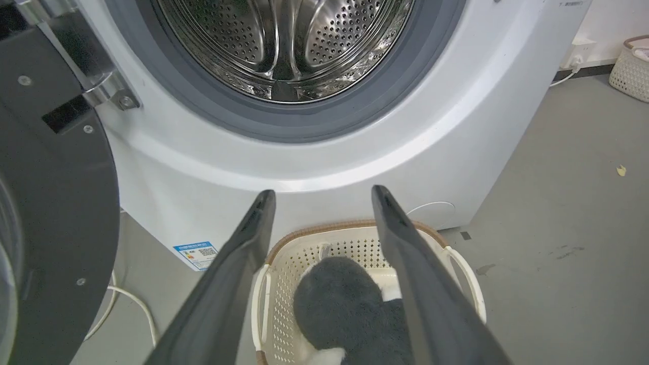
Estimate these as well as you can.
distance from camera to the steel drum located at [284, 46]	58 centimetres
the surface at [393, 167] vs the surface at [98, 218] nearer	the surface at [98, 218]
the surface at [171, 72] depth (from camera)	26 centimetres
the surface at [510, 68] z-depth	28 centimetres
